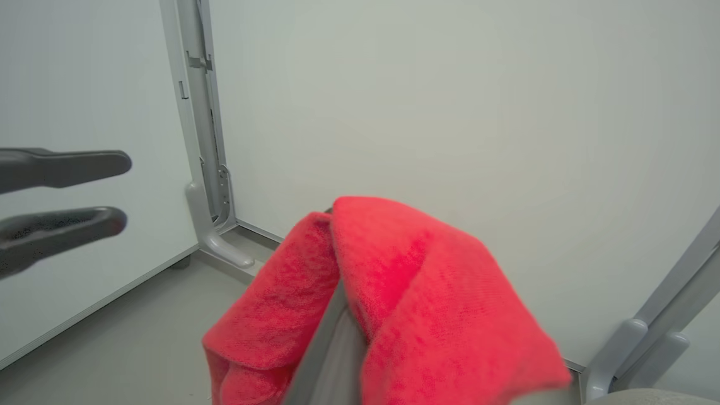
The camera is separated from the spot at (341,33) by 550mm.
Measured from the camera, the farther of the spot at (712,380) and the spot at (535,16) is the spot at (712,380).
Of the spot at (418,173) and the spot at (604,161), the one farther from the camera is the spot at (418,173).
From the viewpoint of this photo, the spot at (40,84) is 437mm away.
Along the camera's viewing axis, the spot at (535,104) is 458mm out.
